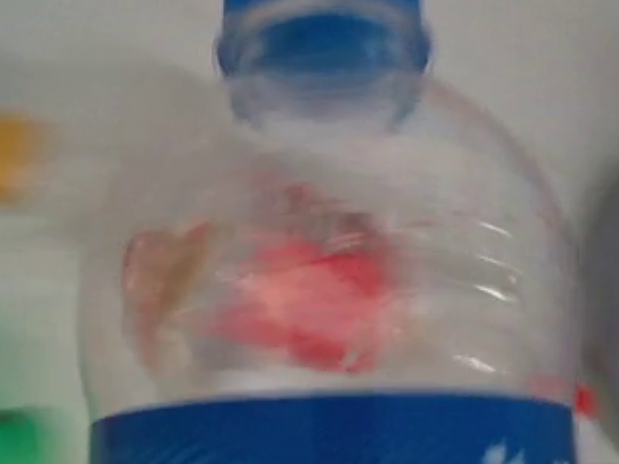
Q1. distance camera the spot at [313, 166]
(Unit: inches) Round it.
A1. about 3 inches

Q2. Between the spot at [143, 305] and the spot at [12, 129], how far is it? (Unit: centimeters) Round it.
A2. about 19 centimeters

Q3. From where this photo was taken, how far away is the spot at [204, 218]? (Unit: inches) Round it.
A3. about 3 inches

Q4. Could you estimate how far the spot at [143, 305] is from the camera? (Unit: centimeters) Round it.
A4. about 8 centimeters

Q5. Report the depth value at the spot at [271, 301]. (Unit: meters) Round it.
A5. about 0.07 meters

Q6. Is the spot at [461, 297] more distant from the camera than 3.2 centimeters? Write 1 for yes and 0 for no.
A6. 1

